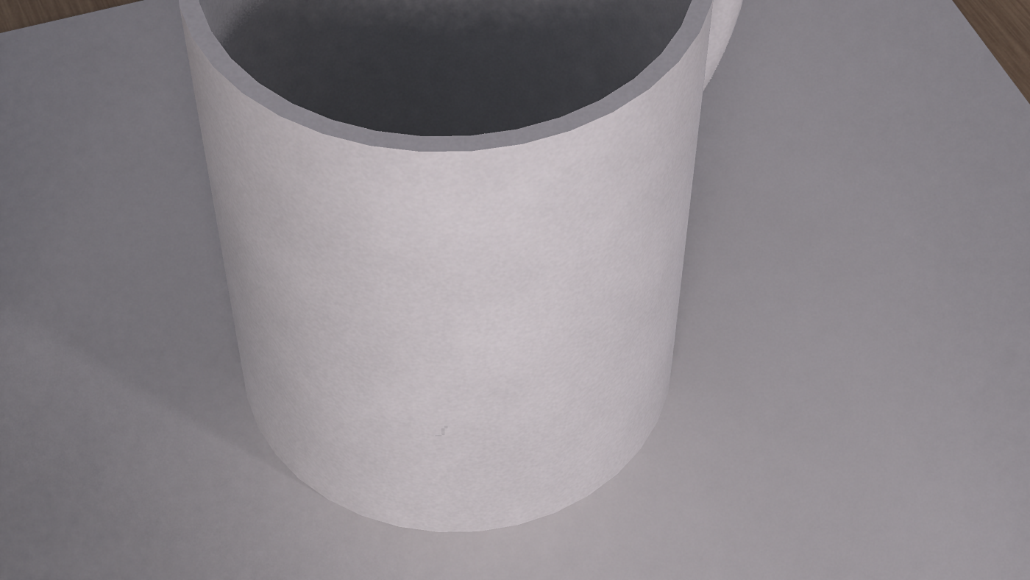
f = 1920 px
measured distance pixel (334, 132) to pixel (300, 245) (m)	0.029
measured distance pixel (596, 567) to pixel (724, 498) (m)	0.028
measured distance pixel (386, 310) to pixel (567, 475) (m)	0.060
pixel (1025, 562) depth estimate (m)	0.341
